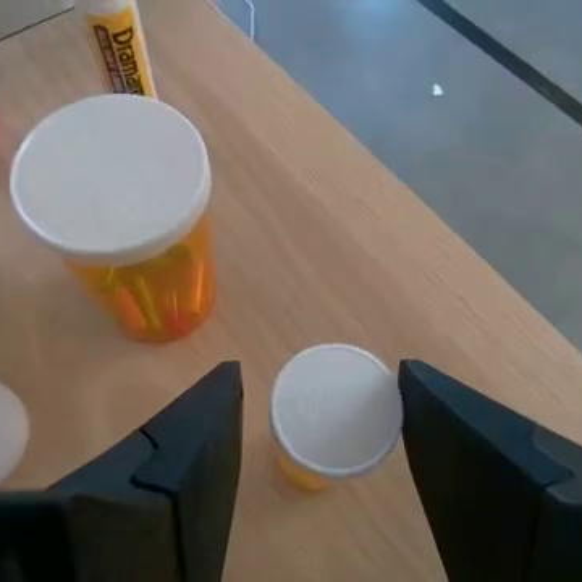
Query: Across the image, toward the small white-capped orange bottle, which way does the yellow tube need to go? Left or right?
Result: right
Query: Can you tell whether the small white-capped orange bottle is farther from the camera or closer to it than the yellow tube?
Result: closer
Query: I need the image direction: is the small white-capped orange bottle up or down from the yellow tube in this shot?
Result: down
